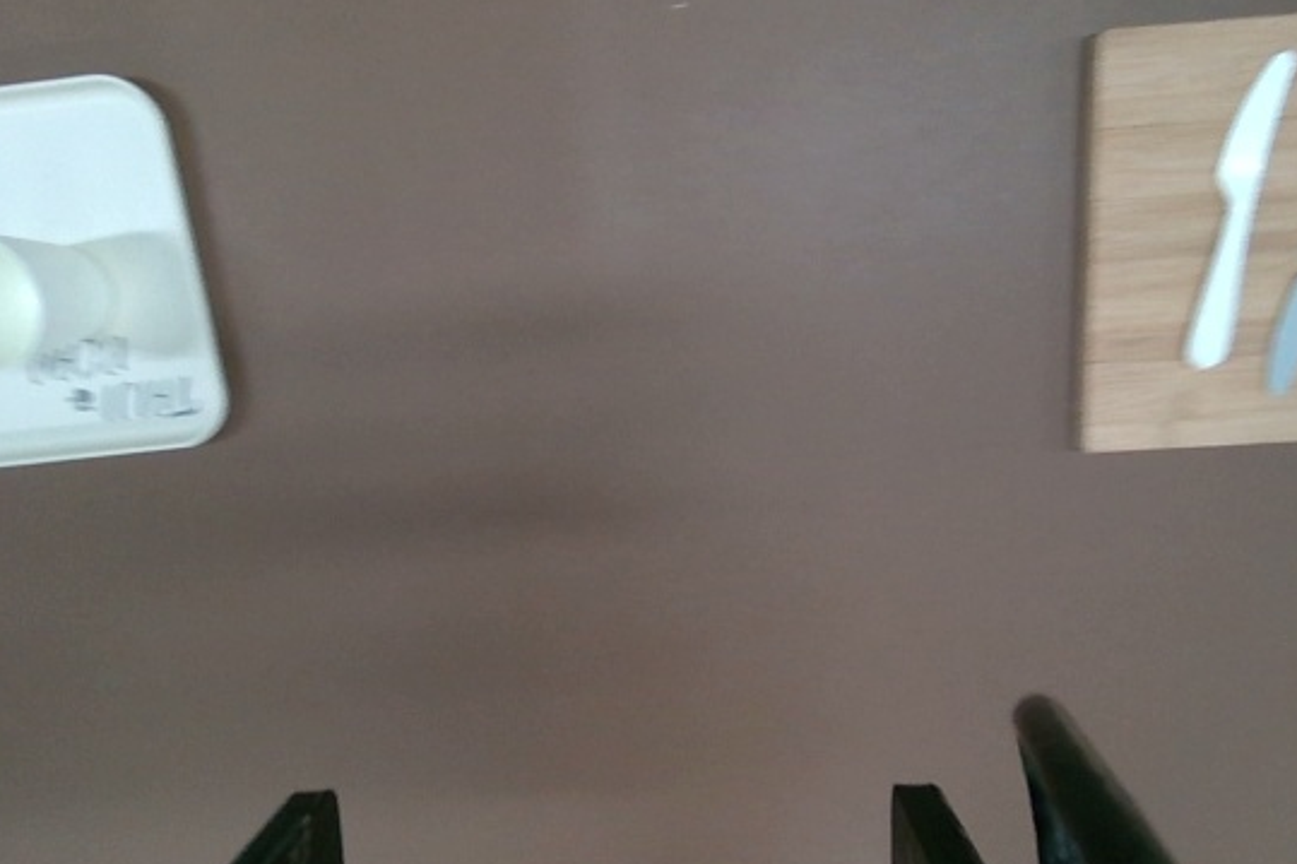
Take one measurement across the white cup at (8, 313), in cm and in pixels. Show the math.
Actual span ≈ 7.1 cm
Edges: (8, 239), (8, 367)
Span in pixels = 367 − 239 = 128 px
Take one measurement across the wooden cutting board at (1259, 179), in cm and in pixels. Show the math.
Actual span ≈ 23.7 cm
Edges: (1259, 18), (1259, 441)
Span in pixels = 441 − 18 = 423 px
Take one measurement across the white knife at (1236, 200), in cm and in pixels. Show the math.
Actual span ≈ 16.9 cm
Edges: (1198, 367), (1269, 60)
Span in pixels = √((1269 − 1198)² + (367 − 60)²) = 315 px
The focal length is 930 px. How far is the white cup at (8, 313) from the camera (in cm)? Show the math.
Distance = focal length × actual span / span in pixels = 930 × 7.1 / 128 = 51.6 cm
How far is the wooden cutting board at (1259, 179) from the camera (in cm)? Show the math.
Distance = focal length × actual span / span in pixels = 930 × 23.7 / 423 = 52.1 cm
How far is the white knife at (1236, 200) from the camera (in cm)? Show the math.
Distance = focal length × actual span / span in pixels = 930 × 16.9 / 315 = 49.9 cm
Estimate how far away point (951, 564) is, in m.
0.594
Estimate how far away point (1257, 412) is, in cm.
55.0
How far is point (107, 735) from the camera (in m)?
0.648
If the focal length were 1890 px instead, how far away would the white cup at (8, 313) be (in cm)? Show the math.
Distance = focal length × actual span / span in pixels = 1890 × 7.1 / 128 = 104.8 cm
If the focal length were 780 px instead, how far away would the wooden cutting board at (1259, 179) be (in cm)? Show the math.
Distance = focal length × actual span / span in pixels = 780 × 23.7 / 423 = 43.7 cm
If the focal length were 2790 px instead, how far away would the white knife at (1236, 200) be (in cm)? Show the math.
Distance = focal length × actual span / span in pixels = 2790 × 16.9 / 315 = 149.7 cm
